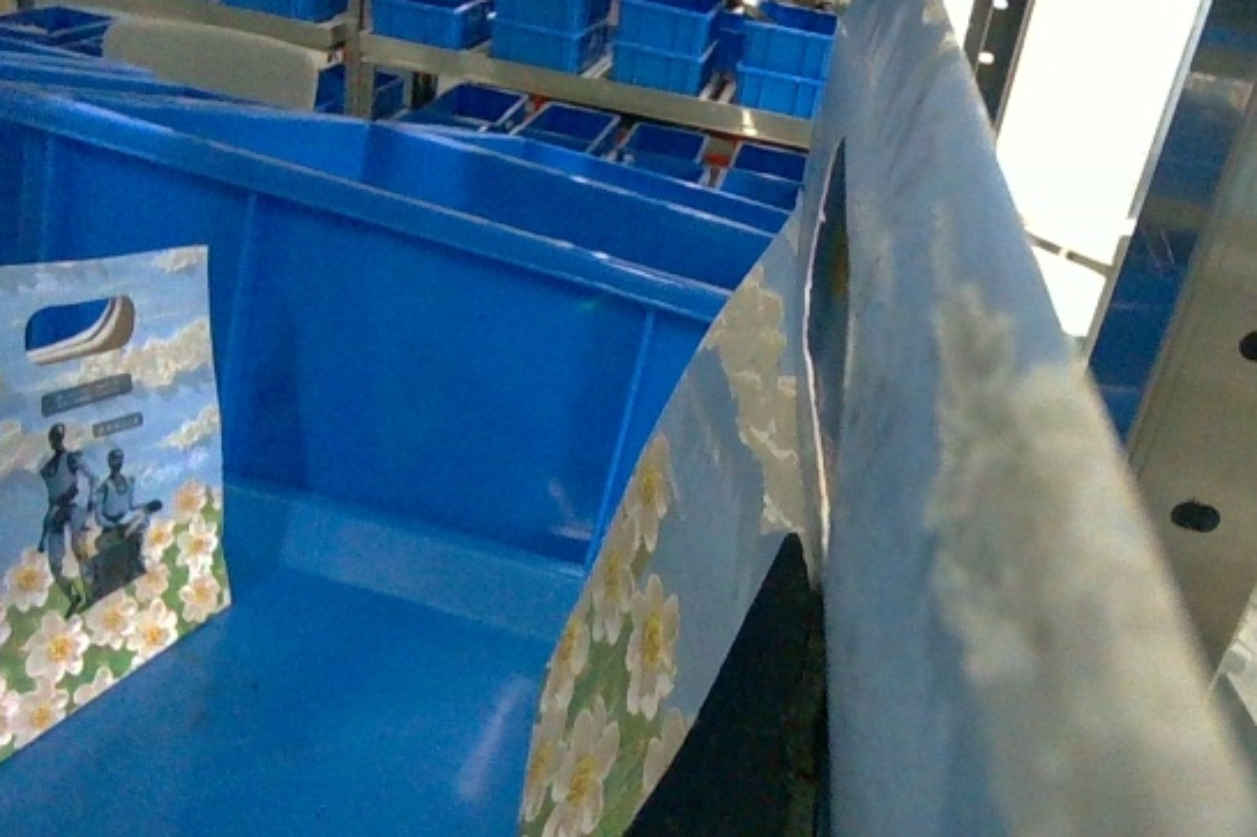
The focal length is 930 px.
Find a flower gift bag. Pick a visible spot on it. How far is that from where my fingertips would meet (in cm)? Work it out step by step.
Where the fingertips would meet: pixel (812, 556), depth ≈ 10.1 cm
Flower gift bag: pixel (102, 455), depth ≈ 31.0 cm
Ahead = object depth − fingertip depth = 31.0 − 10.1 = 20.9 cm
Right of the fingertips ≈ -22.0 cm
Down from the fingertips ≈ 1.4 cm
Distance = √(ahead² + right² + down²) = √(20.9² + (-22.0)² + 1.4²) = 30.4 cm
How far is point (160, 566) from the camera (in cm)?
34.3
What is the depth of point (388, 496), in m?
0.441
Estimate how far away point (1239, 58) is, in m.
0.207
